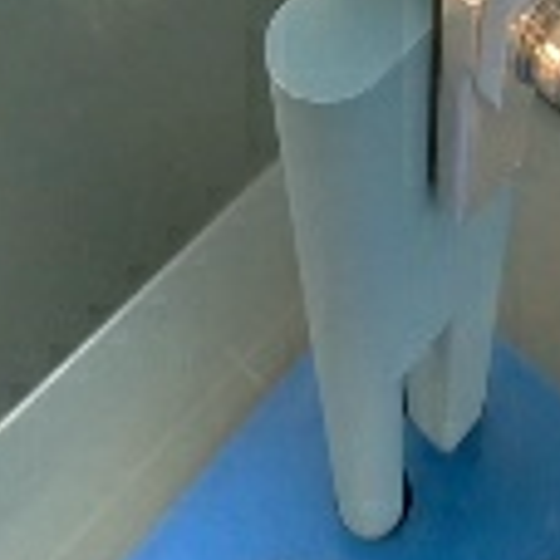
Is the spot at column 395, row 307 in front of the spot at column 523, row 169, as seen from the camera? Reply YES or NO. YES.
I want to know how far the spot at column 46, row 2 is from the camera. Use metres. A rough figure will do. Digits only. 0.29
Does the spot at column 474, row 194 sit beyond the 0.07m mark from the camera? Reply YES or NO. YES.
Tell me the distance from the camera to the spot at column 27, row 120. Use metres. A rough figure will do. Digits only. 0.30
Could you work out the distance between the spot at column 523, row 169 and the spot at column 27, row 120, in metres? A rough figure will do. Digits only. 0.21
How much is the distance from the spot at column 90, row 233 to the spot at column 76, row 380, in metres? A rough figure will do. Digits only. 0.05
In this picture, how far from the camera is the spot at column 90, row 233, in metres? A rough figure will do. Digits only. 0.32
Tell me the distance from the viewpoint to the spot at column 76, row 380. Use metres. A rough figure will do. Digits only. 0.33
